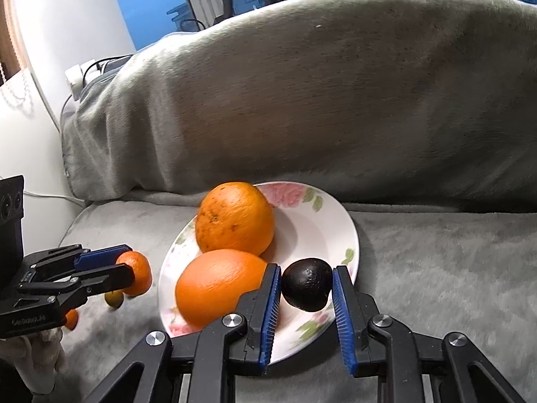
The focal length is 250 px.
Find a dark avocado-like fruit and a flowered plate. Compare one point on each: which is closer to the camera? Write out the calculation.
Dark avocado-like fruit: at (307, 279), depth ≈ 11.8 cm
Flowered plate: at (312, 224), depth ≈ 22.2 cm
Comparison: 11.8 < 22.2
Closer to the camera: dark avocado-like fruit
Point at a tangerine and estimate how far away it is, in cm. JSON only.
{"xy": [234, 216], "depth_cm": 18.9}
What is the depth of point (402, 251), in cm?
19.6
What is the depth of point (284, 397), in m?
0.14
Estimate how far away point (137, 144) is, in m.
0.28
